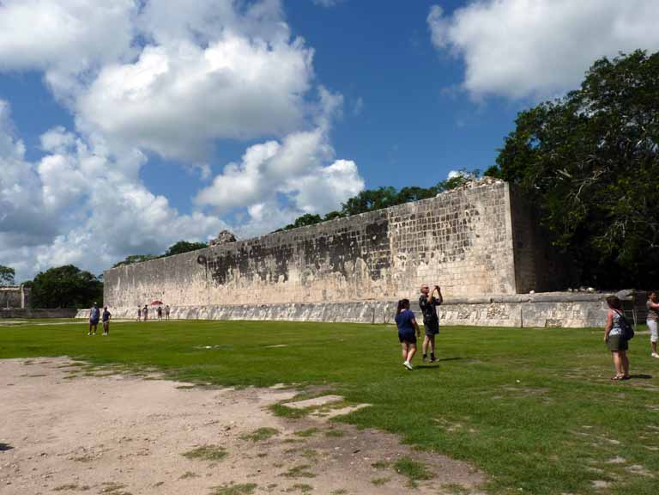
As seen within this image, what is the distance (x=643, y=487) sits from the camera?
10.8ft

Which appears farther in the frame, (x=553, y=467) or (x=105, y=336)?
(x=105, y=336)

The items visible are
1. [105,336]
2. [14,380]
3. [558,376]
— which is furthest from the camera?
[105,336]

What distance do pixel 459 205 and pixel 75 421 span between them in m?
15.5

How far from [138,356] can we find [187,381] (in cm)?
403

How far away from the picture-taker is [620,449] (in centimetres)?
401

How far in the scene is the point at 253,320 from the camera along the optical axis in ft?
84.0

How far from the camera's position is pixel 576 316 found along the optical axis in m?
14.4

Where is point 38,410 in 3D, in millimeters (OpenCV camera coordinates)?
(-3276, 1828, 6180)

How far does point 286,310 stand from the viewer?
24094mm

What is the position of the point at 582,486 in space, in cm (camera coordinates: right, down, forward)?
(154, 146, 336)

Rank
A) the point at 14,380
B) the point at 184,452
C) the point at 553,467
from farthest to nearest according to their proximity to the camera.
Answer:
the point at 14,380 > the point at 184,452 > the point at 553,467

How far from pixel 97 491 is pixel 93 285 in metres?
76.5

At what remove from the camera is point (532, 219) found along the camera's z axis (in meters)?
18.5

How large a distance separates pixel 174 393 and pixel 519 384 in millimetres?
4215

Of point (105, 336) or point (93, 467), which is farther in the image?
point (105, 336)

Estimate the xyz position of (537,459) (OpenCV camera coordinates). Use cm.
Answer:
(146, 148, 386)

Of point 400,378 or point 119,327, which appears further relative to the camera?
point 119,327

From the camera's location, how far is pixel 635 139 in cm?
1662

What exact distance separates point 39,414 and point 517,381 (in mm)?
5494

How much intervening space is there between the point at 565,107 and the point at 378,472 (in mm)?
17728

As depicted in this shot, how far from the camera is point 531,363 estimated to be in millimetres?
8305

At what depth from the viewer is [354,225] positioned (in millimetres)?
23016
